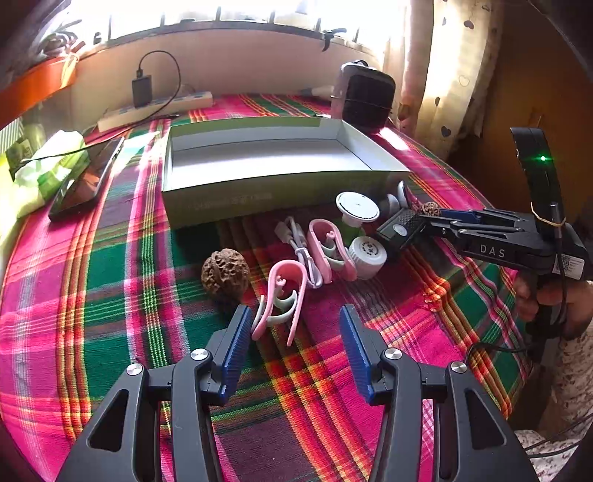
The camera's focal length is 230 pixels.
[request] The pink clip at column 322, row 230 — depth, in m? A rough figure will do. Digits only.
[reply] 0.16
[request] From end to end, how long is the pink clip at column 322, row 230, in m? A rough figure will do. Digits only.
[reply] 0.04
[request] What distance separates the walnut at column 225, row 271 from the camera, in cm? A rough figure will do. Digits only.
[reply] 12
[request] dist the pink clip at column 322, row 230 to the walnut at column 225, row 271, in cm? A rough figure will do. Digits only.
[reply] 7
